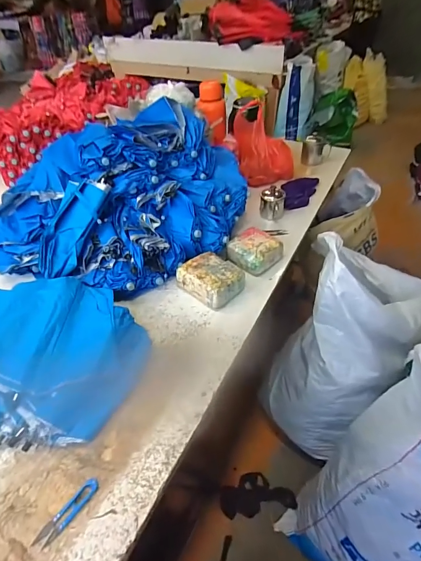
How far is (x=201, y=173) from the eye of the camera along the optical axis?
1.06 m

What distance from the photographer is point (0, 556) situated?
0.51 m

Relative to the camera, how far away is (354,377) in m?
1.02

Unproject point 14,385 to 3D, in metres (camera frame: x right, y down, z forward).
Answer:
(-0.385, 0.205, 0.657)

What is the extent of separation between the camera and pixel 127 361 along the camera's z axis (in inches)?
27.84

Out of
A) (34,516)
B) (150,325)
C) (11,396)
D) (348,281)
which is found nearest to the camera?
(34,516)

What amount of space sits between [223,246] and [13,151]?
935 millimetres

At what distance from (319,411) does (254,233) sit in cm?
63.7

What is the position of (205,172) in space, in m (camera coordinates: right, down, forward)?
(-0.015, -0.344, 1.072)

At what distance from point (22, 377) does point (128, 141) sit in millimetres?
707

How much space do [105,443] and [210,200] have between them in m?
0.66

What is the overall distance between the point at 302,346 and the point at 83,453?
30.45 inches

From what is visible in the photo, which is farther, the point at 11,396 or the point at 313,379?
the point at 313,379

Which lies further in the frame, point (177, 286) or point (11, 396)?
point (177, 286)

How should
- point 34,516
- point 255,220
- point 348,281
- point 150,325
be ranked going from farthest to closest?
1. point 255,220
2. point 348,281
3. point 150,325
4. point 34,516

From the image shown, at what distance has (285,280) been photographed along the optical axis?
1776 mm

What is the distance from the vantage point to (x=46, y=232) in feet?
2.88

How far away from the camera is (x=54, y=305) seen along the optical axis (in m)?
0.77

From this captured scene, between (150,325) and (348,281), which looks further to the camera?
(348,281)

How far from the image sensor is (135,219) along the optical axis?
0.92 meters

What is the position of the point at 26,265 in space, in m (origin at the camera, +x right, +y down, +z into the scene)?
(-0.519, -0.042, 0.947)

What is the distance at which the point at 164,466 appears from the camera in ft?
1.94

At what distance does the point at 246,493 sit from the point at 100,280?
936mm
